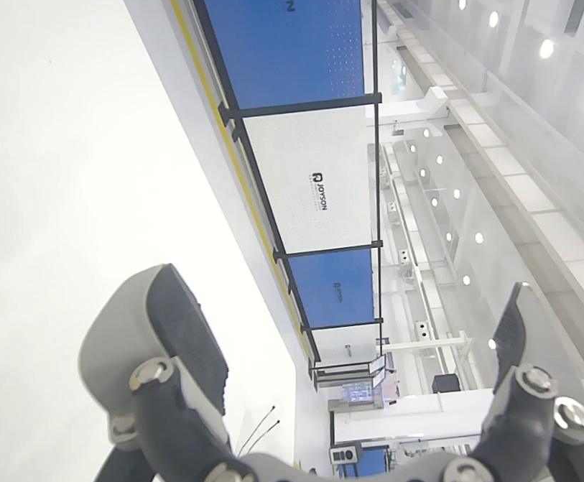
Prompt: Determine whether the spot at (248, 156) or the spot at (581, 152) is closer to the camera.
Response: The spot at (248, 156)

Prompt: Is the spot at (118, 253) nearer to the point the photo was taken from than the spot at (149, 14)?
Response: Yes

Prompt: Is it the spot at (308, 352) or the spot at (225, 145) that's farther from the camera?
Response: The spot at (308, 352)

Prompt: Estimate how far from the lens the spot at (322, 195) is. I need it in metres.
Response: 2.2 meters

